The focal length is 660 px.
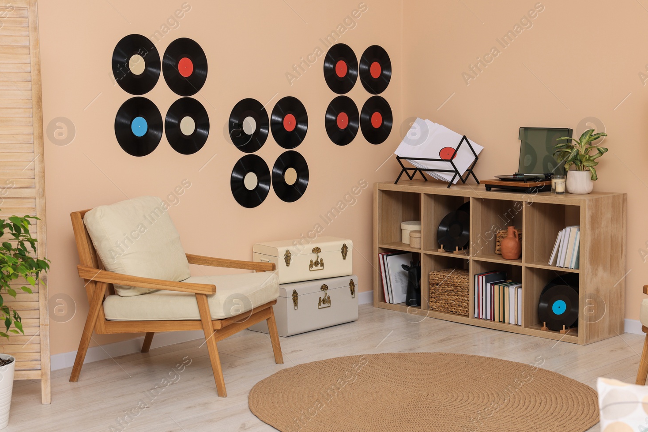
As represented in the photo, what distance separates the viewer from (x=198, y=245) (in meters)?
3.94

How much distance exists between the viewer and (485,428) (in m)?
2.56

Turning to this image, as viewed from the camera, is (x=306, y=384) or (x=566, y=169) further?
(x=566, y=169)

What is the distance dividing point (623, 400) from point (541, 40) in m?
3.44

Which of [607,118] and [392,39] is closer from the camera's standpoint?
[607,118]

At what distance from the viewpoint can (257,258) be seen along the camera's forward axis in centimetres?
412

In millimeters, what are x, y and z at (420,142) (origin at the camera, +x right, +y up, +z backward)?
(677, 512, -4606)

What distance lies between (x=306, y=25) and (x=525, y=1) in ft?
4.69

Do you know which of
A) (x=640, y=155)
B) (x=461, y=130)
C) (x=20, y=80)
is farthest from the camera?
(x=461, y=130)

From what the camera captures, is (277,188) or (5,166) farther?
(277,188)

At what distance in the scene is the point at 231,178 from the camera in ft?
13.3

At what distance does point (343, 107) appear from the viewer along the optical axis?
15.2 ft

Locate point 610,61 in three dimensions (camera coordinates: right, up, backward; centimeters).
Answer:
(170, 92, -392)

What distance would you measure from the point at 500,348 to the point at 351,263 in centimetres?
110

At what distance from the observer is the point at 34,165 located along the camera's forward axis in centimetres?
285

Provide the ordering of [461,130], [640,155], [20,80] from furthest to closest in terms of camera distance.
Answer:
[461,130]
[640,155]
[20,80]

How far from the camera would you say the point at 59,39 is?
3.33 m

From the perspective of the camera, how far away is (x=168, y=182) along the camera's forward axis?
3.78 metres

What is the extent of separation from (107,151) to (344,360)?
168cm

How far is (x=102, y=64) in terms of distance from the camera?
137 inches

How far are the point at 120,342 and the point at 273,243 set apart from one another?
1093mm

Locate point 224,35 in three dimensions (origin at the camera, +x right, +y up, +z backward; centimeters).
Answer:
(-60, 108, -395)

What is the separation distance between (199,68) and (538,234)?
2.24 m
